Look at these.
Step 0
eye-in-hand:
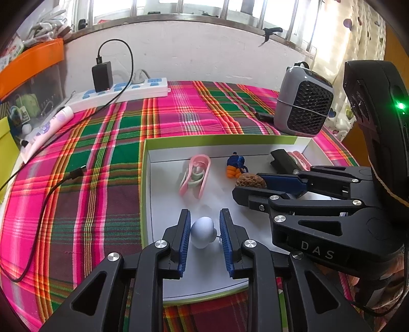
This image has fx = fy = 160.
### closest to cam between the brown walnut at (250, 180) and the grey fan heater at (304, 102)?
The brown walnut

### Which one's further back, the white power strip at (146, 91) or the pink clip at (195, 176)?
The white power strip

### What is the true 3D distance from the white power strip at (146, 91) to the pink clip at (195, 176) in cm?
24.7 centimetres

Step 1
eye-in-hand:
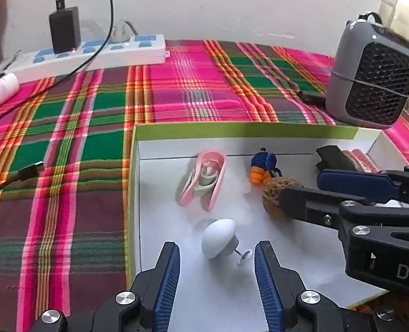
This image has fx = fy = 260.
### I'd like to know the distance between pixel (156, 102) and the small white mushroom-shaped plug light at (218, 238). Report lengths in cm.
18.2 centimetres

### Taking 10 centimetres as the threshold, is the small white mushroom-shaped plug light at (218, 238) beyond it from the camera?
Yes

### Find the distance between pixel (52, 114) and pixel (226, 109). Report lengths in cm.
19.2 centimetres

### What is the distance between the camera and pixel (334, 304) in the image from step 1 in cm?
6.6 centimetres

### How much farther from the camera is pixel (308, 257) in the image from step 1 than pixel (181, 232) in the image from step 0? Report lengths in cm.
6.7 centimetres

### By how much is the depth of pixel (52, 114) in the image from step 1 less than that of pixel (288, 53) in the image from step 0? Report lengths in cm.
17.4 centimetres

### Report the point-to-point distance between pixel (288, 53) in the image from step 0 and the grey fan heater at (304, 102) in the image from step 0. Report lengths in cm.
44.6 centimetres

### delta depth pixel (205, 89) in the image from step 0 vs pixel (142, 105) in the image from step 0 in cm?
9.1 centimetres

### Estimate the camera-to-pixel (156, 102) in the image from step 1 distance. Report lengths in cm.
26.7 centimetres

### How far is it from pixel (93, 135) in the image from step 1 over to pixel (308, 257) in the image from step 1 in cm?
20.6 centimetres

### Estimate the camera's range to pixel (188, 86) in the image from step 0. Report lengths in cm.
36.4 centimetres

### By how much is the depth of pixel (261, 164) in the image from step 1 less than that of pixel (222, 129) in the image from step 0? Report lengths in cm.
5.1 centimetres

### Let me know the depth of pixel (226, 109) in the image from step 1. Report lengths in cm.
26.8 centimetres

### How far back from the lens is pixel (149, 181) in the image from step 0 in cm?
15.1 centimetres

